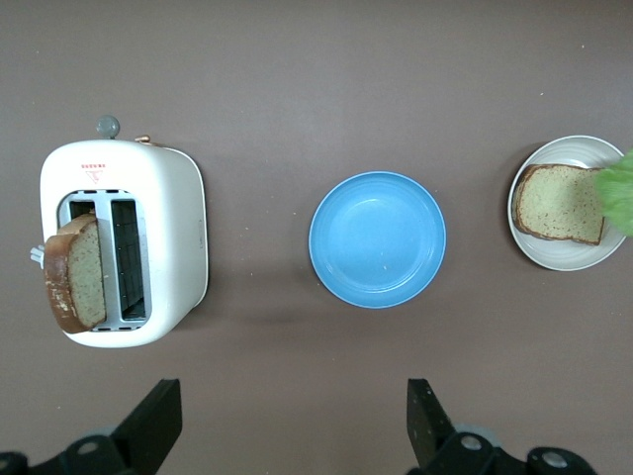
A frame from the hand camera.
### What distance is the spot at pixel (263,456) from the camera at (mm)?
616 millimetres.

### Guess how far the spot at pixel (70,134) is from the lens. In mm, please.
530 millimetres.

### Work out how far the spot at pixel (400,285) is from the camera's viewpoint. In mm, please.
574 millimetres.

